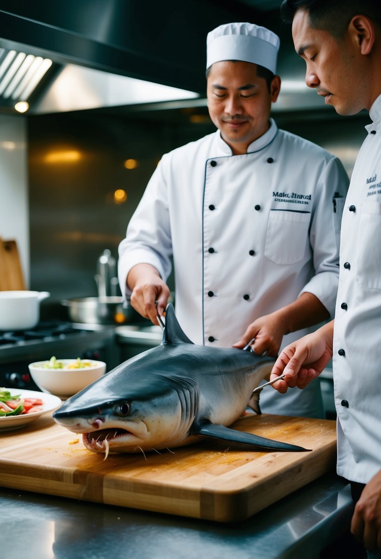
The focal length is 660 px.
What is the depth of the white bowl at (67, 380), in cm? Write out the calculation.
Endpoints: (28, 366), (105, 372)
Real span ≈ 22.0 cm
Span in pixels = sqrt((105 - 28)^2 + (372 - 366)^2) = 77 px
Distance = focal length * real span / span in pixels = 660 * 22.0 / 77 = 188.6 cm
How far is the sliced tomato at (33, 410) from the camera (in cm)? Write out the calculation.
Endpoints: (22, 411), (42, 408)
Real span ≈ 5.0 cm
Span in pixels = sqrt((42 - 22)^2 + (411 - 408)^2) = 20 px
Distance = focal length * real span / span in pixels = 660 * 5.0 / 20 = 165.0 cm
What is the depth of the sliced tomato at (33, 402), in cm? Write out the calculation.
Endpoints: (24, 401), (42, 401)
Real span ≈ 4.8 cm
Span in pixels = 42 - 24 = 18 px
Distance = focal length * real span / span in pixels = 660 * 4.8 / 18 = 176.0 cm
